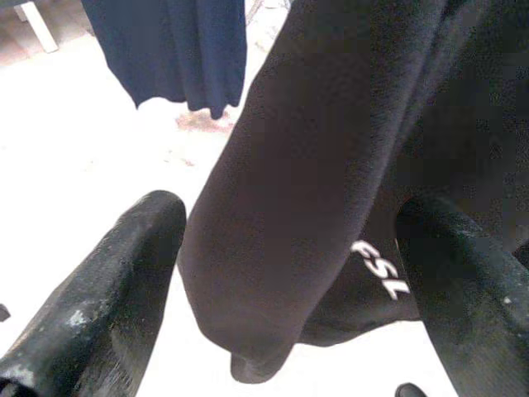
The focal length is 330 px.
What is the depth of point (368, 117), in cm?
8.7
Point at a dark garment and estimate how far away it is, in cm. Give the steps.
Location: (175, 50)
Edge pixels: (107, 59), (245, 59)
Span in the image = 245 − 107 = 138 px
Real span ≈ 34.6 cm
Distance from the camera = focal length × real span / span in the image = 330 × 34.6 / 138 = 82.7 cm
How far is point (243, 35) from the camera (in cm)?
75.0
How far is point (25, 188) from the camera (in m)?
0.879
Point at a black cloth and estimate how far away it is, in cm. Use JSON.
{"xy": [331, 146], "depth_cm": 8.9}
